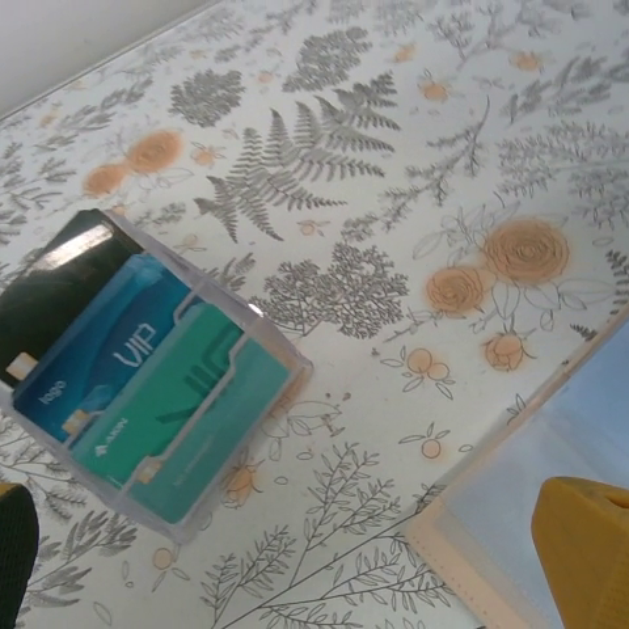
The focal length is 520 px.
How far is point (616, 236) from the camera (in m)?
0.25
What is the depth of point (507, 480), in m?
0.21
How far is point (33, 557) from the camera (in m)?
0.09
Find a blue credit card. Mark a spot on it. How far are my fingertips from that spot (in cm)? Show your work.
Where the fingertips would meet: pixel (282, 506), depth ≈ 9.3 cm
Blue credit card: pixel (101, 350), depth ≈ 23.3 cm
Ahead = object depth − fingertip depth = 23.3 − 9.3 = 14.0 cm
Right of the fingertips ≈ -7.9 cm
Down from the fingertips ≈ -1.9 cm
Total distance = √(ahead² + right² + down²) = √(14.0² + (-7.9)² + (-1.9)²) = 16.2 cm
